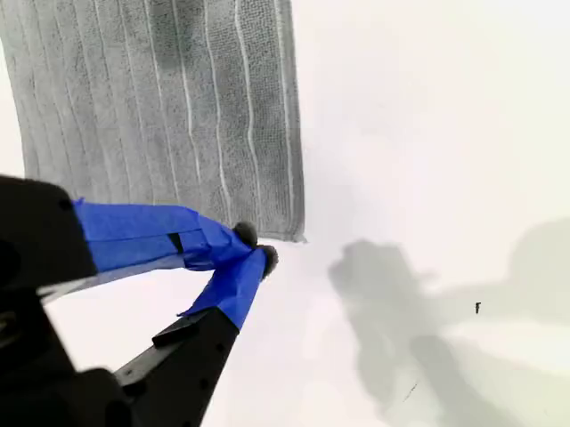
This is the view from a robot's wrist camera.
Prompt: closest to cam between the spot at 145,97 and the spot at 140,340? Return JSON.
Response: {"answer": "spot at 145,97"}

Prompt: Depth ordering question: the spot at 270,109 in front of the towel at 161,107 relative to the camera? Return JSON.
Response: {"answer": true}

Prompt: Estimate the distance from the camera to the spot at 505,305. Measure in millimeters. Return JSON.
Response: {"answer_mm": 163}

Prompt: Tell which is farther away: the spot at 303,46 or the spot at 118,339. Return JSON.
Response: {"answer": "spot at 118,339"}

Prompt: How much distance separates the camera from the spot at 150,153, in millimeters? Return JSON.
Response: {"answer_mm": 242}

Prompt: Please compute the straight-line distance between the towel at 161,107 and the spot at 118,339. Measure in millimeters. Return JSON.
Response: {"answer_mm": 189}

